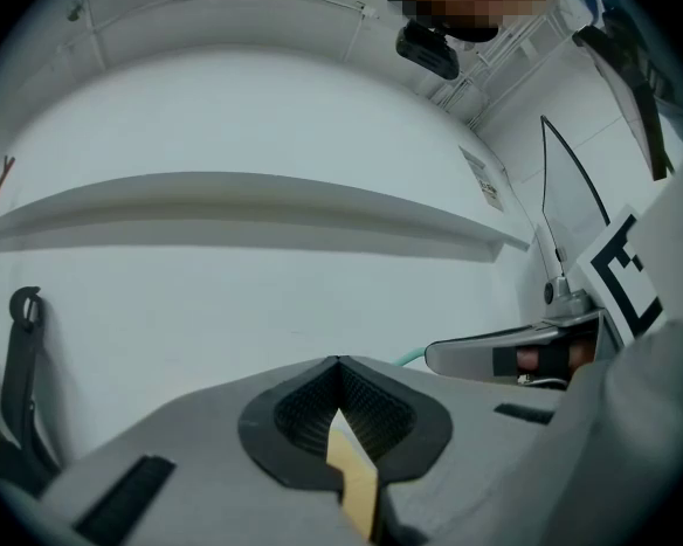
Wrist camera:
Now determine: point column 259, row 140 or point column 408, row 260, which is farther from the camera?
point column 408, row 260
When you look at this photo, can you tell me which of the two, point column 464, row 154 or point column 262, row 323, is positioned farther away from the camera that took it?
point column 464, row 154
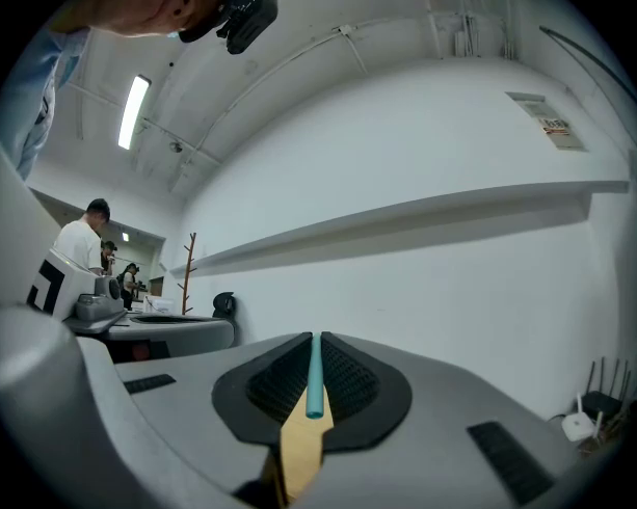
Now determine: point column 228, row 325 or point column 258, row 243, which is farther from the camera?
point column 258, row 243
When you look at this photo, can you tell me which of the two, point column 352, row 187 or point column 428, row 289, is positioned farther away from the camera that took it?
point column 352, row 187
